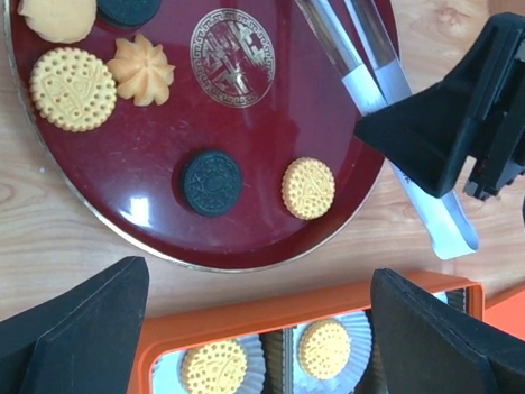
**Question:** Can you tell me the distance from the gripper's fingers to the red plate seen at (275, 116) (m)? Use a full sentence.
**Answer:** The separation between the fingertips and the red plate seen at (275, 116) measures 0.240 m.

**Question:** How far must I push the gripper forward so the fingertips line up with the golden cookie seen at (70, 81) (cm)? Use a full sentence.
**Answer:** Projected onto the approach axis, the distance from the fingertips to the golden cookie seen at (70, 81) comes to 15.1 cm.

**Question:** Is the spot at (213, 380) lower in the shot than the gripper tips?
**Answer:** Yes.

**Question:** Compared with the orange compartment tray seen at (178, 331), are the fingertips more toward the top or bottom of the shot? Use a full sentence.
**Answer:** The fingertips are nearer the top of the shot than the orange compartment tray seen at (178, 331).

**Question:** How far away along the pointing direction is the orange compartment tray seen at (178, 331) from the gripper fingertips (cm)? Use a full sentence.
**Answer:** Counting only the direction the gripper points, the orange compartment tray seen at (178, 331) is ahead of the jaw tips by 5.1 cm.

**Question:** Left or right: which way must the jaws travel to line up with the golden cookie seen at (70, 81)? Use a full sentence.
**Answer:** With respect to the fingers, the golden cookie seen at (70, 81) is located on the left.

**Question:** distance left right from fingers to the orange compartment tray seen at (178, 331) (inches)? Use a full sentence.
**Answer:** Laterally, the orange compartment tray seen at (178, 331) lies away from the gripper tips by 1.9 in left.

